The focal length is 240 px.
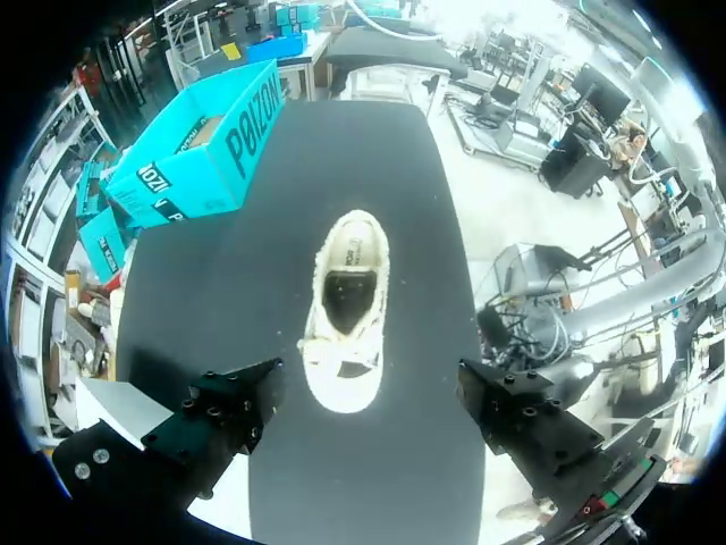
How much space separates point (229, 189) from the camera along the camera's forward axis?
32.5 centimetres

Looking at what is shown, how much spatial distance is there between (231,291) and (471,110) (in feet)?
8.020

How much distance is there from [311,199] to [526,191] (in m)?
1.822

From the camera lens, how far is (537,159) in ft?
4.798

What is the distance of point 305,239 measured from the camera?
0.362 m

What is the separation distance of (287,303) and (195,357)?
17.7 centimetres

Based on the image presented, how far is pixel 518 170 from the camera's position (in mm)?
1577

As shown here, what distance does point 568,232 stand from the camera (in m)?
1.421

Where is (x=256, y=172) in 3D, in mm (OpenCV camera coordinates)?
(-228, -217, 409)

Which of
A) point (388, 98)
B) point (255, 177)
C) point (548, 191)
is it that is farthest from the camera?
point (388, 98)

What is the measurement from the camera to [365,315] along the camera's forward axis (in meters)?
0.243

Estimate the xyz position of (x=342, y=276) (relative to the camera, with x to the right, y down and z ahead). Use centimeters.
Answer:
(-3.1, -0.4, 26.0)

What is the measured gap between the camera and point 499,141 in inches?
58.22

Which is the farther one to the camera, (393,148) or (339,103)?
(339,103)

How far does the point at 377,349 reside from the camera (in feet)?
0.821

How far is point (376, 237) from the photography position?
0.318 meters

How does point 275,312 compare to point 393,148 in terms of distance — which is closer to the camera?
point 275,312

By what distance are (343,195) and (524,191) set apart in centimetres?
174.9

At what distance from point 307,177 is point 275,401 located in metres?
0.409

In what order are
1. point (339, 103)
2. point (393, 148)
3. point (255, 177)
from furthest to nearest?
point (339, 103) > point (393, 148) > point (255, 177)

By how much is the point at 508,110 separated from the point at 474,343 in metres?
2.266

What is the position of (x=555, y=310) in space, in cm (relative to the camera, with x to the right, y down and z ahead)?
(76.3, 12.5, 76.8)

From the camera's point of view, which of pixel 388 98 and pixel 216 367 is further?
pixel 388 98
